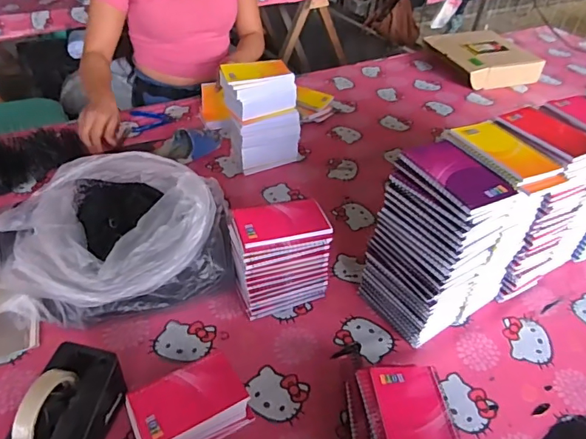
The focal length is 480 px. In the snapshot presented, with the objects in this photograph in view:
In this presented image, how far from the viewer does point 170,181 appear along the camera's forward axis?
0.70 metres

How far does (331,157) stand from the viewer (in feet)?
3.75

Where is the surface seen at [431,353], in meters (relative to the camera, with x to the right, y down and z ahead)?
(0.212, 0.205, 0.743)

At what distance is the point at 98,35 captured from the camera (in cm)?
118.1

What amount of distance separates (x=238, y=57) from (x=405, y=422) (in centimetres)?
112.6

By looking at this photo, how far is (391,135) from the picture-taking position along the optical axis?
1245 millimetres

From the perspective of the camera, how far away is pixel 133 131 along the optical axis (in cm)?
118.1

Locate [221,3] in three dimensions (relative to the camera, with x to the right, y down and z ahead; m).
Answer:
(-0.192, -0.581, 1.261)

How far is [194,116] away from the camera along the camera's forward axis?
1.26m

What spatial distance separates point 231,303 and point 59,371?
0.930 feet

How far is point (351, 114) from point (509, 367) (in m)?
0.78

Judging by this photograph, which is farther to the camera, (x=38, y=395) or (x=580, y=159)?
(x=580, y=159)

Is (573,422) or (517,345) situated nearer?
(573,422)

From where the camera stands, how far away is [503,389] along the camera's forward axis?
0.71 m

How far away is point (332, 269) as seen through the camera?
86.6 cm

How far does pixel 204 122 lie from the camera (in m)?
1.20

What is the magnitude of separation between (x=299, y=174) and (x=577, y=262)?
0.58 meters

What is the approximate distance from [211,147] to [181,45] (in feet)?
1.12

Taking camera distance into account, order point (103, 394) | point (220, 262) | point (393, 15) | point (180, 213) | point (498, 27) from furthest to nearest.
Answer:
point (393, 15) > point (498, 27) > point (220, 262) > point (180, 213) > point (103, 394)

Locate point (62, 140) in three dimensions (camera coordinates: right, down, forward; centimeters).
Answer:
(-54.8, -18.9, 113.0)

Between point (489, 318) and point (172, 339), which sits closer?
point (172, 339)

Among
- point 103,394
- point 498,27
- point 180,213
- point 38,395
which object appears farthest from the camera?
point 498,27

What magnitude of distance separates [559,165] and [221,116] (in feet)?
2.56
